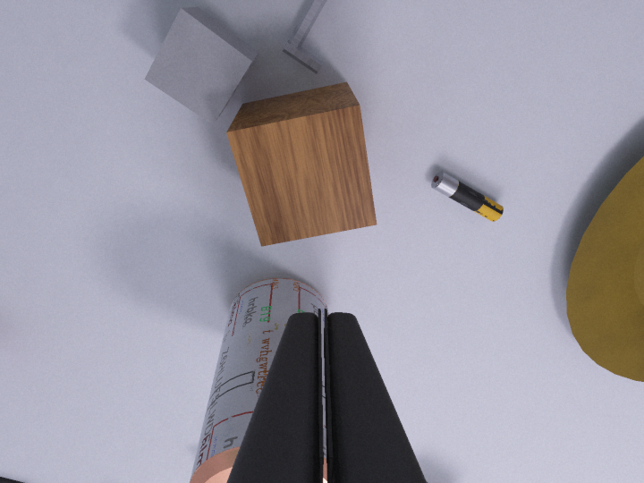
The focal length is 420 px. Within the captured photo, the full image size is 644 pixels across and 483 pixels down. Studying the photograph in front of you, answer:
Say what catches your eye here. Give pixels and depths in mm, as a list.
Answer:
- cube [303, 164]: 175 mm
- hex key [300, 36]: 194 mm
- block [200, 63]: 174 mm
- can [249, 369]: 199 mm
- battery [467, 196]: 233 mm

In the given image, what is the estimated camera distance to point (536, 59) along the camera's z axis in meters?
0.21

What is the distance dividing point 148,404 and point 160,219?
0.16 m

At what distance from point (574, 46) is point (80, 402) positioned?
0.39m

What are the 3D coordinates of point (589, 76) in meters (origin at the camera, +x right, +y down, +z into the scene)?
(0.136, -0.084, 0.214)

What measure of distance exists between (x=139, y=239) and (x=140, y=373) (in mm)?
112

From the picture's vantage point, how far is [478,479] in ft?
1.27

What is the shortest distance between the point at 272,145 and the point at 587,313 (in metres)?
0.24

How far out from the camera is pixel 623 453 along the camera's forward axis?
377mm

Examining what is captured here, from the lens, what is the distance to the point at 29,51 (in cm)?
19.8

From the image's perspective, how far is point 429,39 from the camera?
0.665ft

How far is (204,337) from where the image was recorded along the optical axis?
289 millimetres

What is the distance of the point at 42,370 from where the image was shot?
0.978 ft

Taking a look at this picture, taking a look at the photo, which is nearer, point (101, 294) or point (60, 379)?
point (101, 294)

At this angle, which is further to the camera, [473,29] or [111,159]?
[111,159]

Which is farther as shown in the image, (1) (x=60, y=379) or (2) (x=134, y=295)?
(1) (x=60, y=379)

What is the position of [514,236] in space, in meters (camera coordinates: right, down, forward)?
(0.119, -0.003, 0.260)

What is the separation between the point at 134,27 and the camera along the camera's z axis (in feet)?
0.64
